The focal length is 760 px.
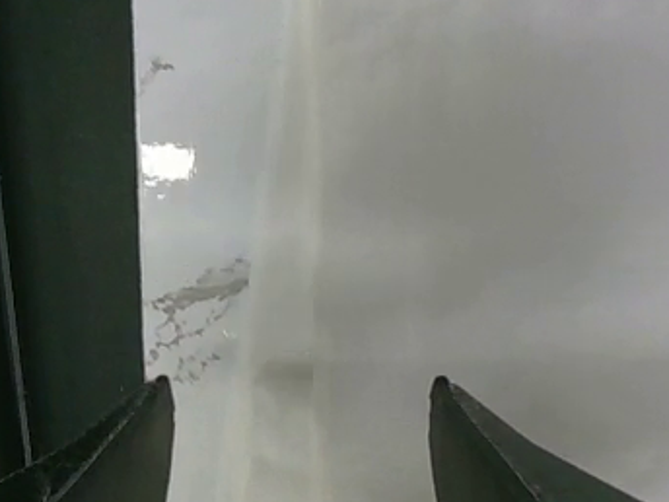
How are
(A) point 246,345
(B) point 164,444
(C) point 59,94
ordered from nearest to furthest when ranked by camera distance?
1. (B) point 164,444
2. (C) point 59,94
3. (A) point 246,345

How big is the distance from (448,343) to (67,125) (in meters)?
0.10

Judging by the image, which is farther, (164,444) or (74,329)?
(74,329)

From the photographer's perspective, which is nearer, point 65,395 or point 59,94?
point 59,94

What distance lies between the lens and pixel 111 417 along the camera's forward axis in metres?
0.12

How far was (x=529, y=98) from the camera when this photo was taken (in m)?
0.16

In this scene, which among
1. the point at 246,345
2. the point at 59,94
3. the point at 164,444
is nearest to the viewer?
the point at 164,444

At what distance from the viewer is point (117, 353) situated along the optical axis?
0.601 feet

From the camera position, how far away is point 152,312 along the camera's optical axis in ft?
0.59

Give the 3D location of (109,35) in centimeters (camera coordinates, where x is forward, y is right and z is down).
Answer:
(15.8, -4.6, -4.4)

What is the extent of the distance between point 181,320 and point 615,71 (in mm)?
110

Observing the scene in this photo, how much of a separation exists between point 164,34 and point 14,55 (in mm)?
32

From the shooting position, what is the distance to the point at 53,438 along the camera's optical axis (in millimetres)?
191

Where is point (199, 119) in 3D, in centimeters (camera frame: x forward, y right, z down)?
(16.3, -2.9, -2.8)

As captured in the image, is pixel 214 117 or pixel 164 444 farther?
pixel 214 117

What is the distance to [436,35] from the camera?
157 millimetres

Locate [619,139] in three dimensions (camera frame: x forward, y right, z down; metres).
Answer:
(0.164, 0.060, -0.023)

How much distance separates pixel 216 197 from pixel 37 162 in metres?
0.04

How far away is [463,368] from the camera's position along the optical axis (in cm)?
18.3

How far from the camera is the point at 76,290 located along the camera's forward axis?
0.18m

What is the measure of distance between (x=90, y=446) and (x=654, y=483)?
148 millimetres

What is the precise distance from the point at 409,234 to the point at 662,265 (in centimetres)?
5.7

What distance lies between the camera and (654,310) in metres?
0.17
